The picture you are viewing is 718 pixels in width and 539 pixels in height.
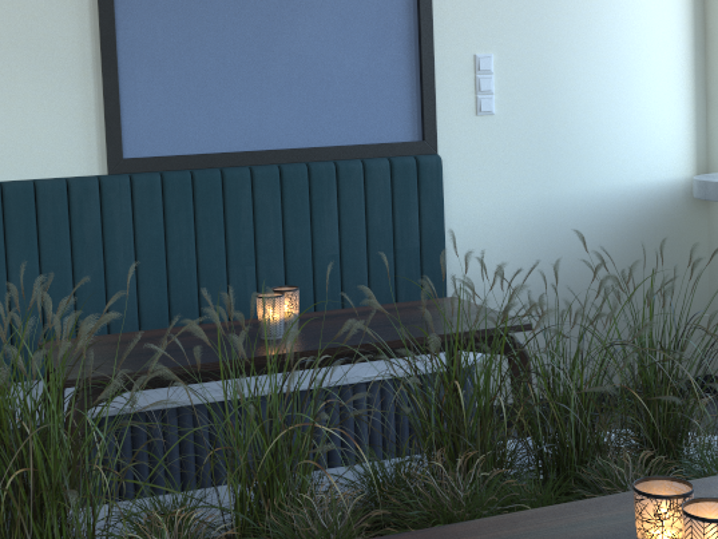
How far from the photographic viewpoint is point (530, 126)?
4.84m

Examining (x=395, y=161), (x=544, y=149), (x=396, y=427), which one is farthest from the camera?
(x=544, y=149)

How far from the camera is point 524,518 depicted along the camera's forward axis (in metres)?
1.84

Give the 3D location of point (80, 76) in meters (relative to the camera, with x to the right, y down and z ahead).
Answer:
(-0.99, -0.68, 4.16)

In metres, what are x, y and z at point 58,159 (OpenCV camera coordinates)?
(-1.07, -0.39, 4.17)

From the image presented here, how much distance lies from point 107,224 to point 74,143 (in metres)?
0.31

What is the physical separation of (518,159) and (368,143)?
663mm

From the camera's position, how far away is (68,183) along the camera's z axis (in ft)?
13.5

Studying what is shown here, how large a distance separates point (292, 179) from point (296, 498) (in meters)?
2.22

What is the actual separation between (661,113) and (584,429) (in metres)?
2.76

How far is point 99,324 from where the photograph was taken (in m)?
2.12

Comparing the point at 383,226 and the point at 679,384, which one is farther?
the point at 383,226

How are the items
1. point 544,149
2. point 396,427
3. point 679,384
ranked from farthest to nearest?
1. point 544,149
2. point 396,427
3. point 679,384

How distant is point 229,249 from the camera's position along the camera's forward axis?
4.36m

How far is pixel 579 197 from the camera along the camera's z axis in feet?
16.3

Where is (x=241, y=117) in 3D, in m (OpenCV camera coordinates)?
(-0.44, -0.57, 4.39)

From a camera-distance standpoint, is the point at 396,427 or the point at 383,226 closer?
the point at 396,427

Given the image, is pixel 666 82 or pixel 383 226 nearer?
pixel 383 226

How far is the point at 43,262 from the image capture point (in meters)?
4.12

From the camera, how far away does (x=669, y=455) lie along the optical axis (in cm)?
277

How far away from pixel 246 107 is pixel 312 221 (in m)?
0.49

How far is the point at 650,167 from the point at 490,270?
865mm

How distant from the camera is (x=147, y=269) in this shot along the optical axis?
4257 millimetres
